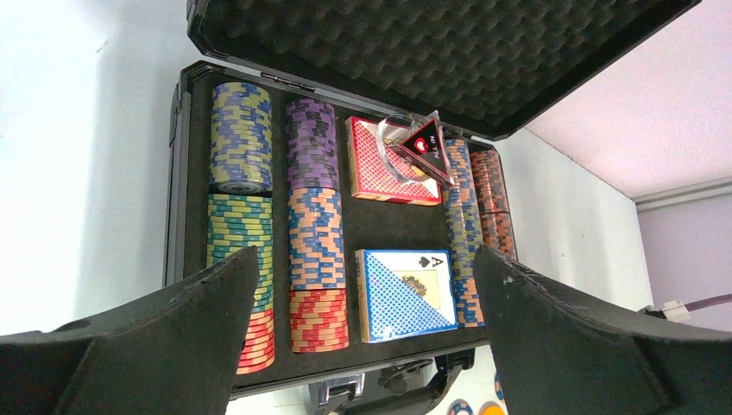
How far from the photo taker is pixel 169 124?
0.877ft

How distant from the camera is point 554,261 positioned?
0.542 metres

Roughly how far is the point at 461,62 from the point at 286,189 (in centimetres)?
19.4

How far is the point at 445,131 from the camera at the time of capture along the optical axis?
14.57 inches

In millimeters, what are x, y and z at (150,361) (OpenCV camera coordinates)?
(-45, 31, 75)

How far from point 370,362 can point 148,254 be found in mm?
166

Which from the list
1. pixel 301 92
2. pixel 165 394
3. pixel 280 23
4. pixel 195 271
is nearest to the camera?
pixel 165 394

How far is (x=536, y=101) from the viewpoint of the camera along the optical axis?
0.384m

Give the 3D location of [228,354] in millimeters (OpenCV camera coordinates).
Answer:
(-44, 46, 116)

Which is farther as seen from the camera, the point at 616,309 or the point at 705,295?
the point at 705,295

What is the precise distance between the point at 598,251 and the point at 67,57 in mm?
739

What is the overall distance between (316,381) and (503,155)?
0.413m

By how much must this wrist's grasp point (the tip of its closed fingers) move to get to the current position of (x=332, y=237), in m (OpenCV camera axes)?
(-0.022, 0.000, 0.098)

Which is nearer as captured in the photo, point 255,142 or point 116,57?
point 255,142

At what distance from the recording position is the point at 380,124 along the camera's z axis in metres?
0.304

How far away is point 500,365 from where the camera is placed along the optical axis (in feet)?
0.393

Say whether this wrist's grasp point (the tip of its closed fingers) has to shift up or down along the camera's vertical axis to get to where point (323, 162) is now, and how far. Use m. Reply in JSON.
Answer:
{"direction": "up", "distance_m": 0.050}

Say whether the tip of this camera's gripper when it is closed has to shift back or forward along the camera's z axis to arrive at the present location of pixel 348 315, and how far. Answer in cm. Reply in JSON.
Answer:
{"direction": "forward", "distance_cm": 10.8}

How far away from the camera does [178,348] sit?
86 mm

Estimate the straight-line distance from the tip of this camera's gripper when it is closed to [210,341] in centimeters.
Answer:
6.5

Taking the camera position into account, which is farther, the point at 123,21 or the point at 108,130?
the point at 123,21

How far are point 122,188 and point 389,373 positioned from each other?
23.0 centimetres

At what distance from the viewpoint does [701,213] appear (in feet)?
2.426

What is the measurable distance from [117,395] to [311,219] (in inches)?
7.08

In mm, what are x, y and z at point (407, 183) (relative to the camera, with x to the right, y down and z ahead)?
(33, -20, 313)

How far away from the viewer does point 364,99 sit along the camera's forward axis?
31.2 centimetres

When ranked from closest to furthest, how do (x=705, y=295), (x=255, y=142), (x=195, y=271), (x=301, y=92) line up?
(x=195, y=271), (x=255, y=142), (x=301, y=92), (x=705, y=295)
